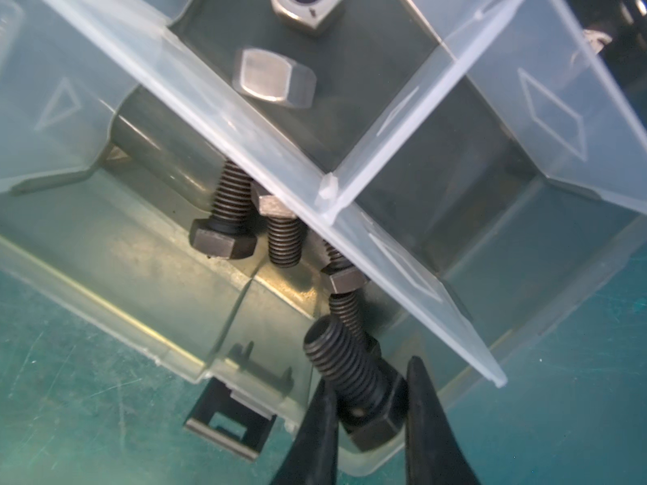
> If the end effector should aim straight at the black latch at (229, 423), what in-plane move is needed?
1.6 inches left and 0.1 inches down
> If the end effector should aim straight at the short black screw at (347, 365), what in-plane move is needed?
0.1 inches left and 1.1 inches up
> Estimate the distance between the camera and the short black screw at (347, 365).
about 2.7 inches
